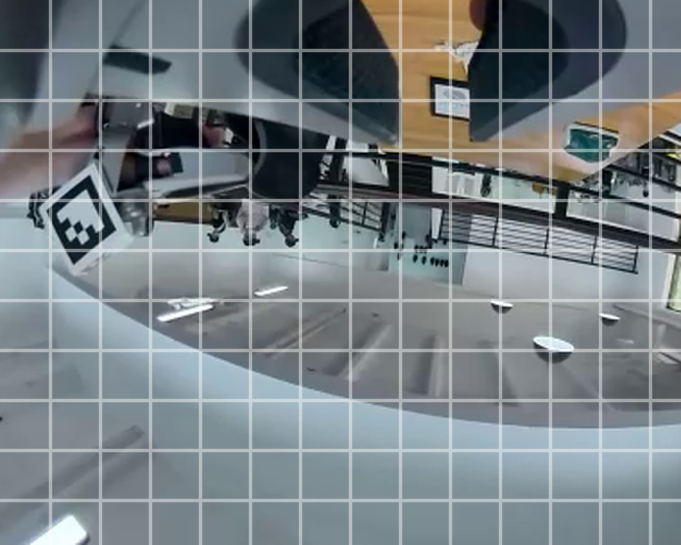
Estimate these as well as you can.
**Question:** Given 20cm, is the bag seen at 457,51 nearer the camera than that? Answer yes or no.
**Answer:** no

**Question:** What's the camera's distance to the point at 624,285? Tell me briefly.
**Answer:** 461cm from the camera.

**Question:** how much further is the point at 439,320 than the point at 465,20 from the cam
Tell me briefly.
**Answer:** I'd say 665cm.

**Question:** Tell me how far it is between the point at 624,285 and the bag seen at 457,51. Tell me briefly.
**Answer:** I get 846cm.

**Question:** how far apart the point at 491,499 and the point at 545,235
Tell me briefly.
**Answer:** Around 673cm, point to point.

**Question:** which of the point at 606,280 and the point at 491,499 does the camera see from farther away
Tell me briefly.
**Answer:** Farther: the point at 606,280

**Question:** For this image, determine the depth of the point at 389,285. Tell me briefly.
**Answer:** It's roughly 762cm from the lens.

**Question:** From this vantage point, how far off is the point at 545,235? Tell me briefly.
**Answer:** Somewhere near 563cm.

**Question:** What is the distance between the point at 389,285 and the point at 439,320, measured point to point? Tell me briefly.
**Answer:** roughly 173cm

